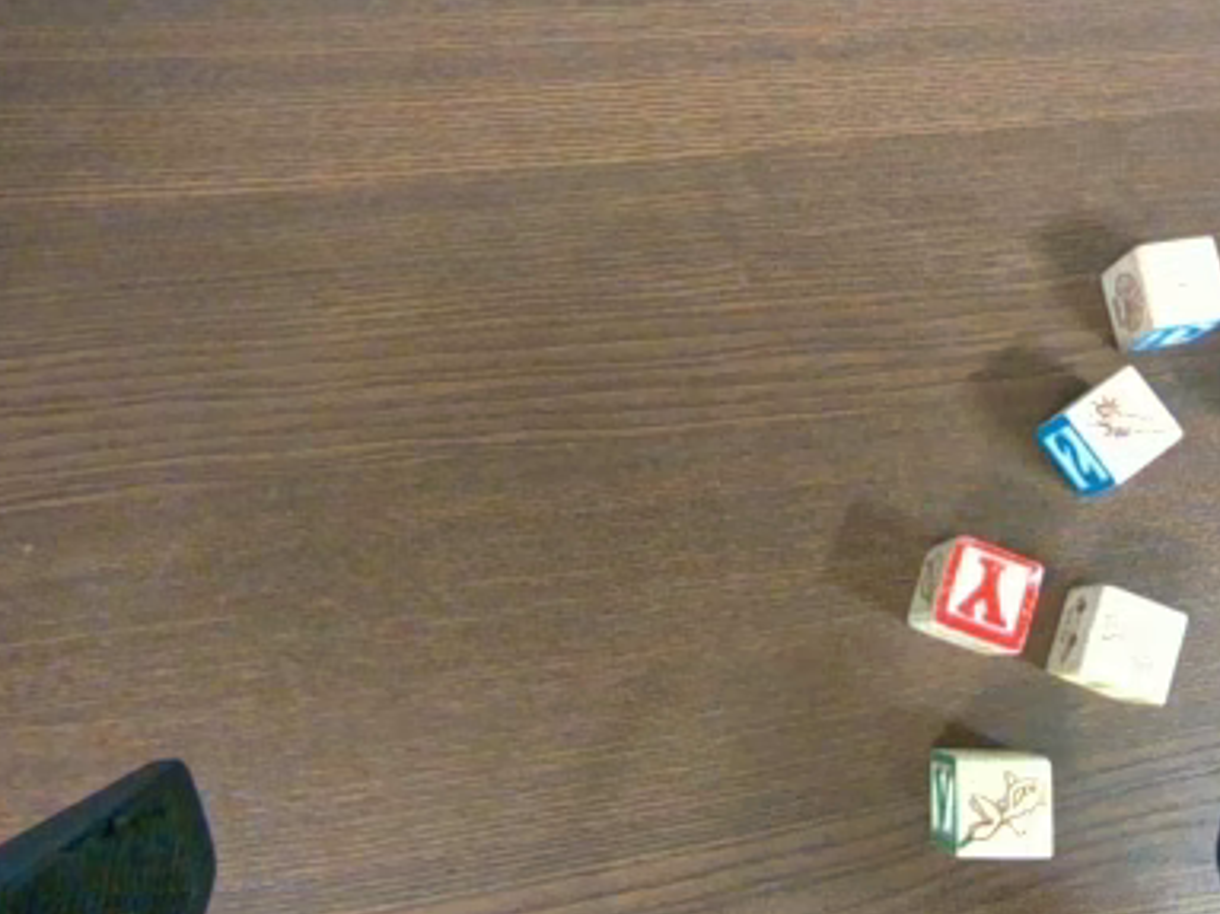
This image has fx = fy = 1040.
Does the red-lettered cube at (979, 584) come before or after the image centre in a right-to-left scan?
before
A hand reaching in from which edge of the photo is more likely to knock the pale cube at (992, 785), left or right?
right
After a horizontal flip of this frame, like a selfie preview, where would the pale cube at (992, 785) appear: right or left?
left
